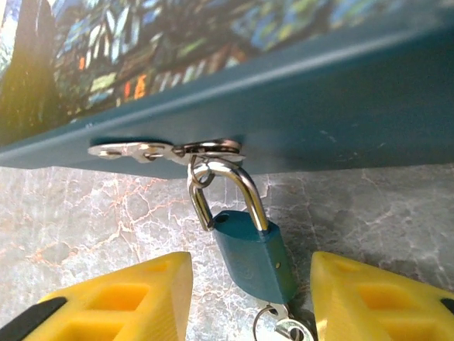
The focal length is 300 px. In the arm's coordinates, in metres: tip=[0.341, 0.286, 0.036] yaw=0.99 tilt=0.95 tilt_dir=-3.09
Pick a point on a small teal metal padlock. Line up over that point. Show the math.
Small teal metal padlock: at (252, 256)
Going straight down, the gripper lands at: (252, 266)
Gap right in the image ≈ 0.006 m
Gap up in the image ≈ 0.003 m
Image right, in the arm's axes = (cos(yaw), sin(yaw)) = (cos(0.99), sin(0.99)) = (0.549, 0.836)
Image up, in the arm's axes = (-sin(yaw), cos(yaw)) = (-0.836, 0.549)
Move = gap right × image right + gap up × image up = 0.006 × (0.549, 0.836) + 0.003 × (-0.836, 0.549) = (0.001, 0.007) m
Goal = tip + move = (0.341, 0.286) + (0.001, 0.007) = (0.342, 0.293) m
Distance to move = √(0.001² + 0.007²) = 0.007 m
Lined up before the move (within 0.02 m)? 0.007 < 0.02, so yes
